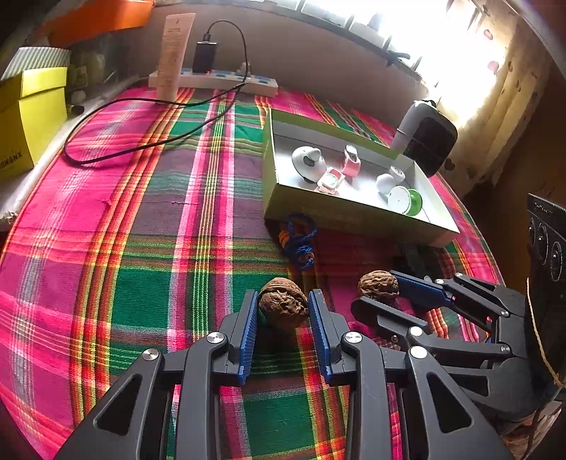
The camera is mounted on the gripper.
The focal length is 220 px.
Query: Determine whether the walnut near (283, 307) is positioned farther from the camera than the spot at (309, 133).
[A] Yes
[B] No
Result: [B] No
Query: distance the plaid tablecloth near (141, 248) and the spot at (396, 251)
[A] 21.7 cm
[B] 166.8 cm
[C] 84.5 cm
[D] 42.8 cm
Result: [A] 21.7 cm
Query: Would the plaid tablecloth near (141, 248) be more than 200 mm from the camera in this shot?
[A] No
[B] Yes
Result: [A] No
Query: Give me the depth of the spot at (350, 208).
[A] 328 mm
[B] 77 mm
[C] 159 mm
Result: [C] 159 mm
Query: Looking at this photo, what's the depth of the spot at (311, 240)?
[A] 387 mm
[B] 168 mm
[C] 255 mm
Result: [B] 168 mm
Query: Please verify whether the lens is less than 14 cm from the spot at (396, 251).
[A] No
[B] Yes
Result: [A] No
